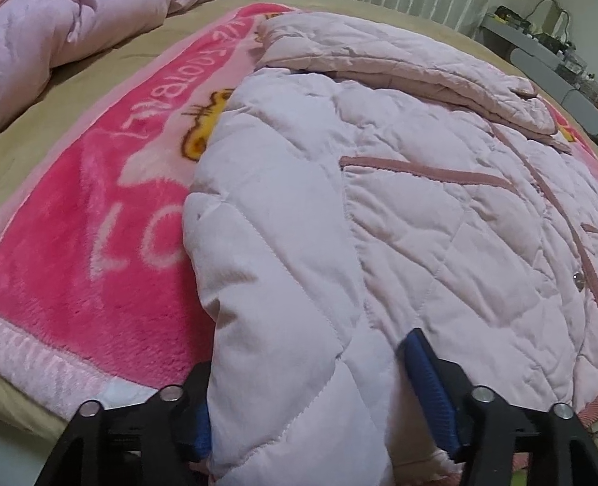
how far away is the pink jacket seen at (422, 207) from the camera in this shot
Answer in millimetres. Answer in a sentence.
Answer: From the viewpoint of this photo, the pink jacket seen at (422, 207) is 155mm away.
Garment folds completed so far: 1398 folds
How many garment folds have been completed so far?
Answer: 1398 folds
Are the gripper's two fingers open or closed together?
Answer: The gripper is open, with its two fingers apart.
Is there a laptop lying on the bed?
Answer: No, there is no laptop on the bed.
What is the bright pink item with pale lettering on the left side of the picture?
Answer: A fuzzy blanket
